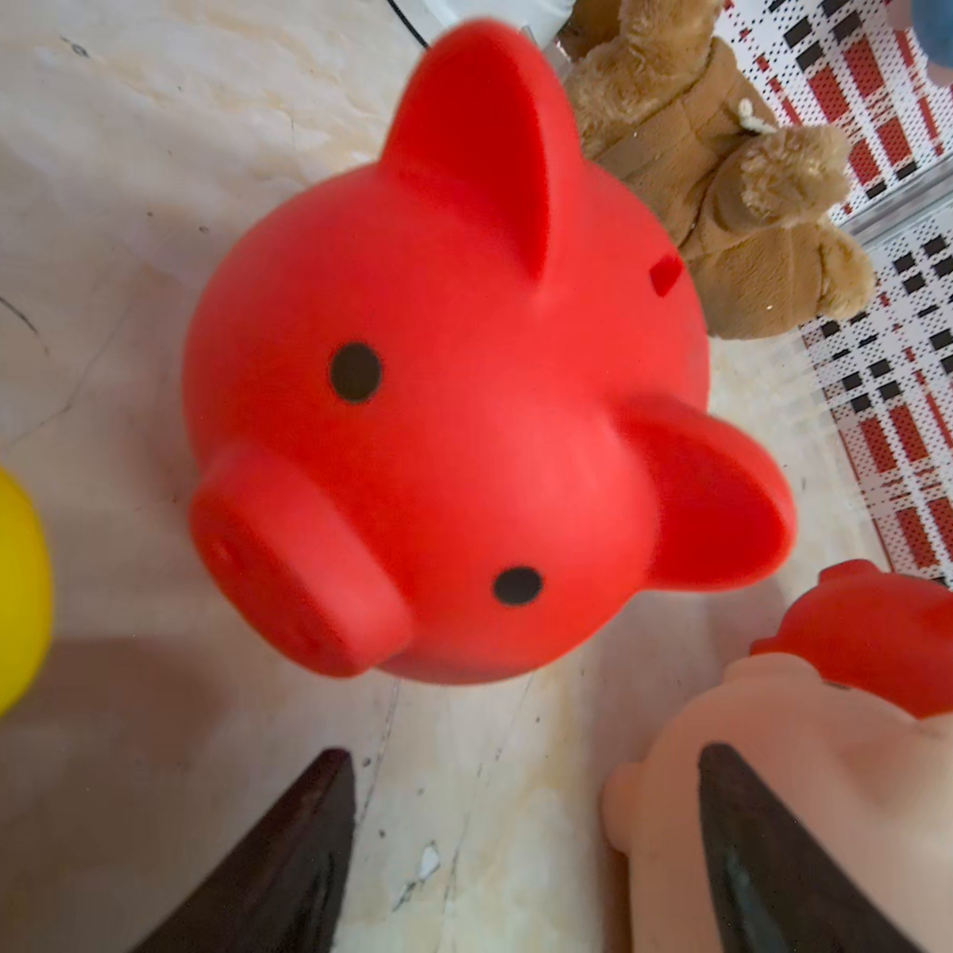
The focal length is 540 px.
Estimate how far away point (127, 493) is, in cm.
11.7
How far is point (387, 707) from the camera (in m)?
0.140
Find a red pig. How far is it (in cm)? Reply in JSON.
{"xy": [454, 371], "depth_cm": 7.4}
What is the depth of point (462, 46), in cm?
6.6
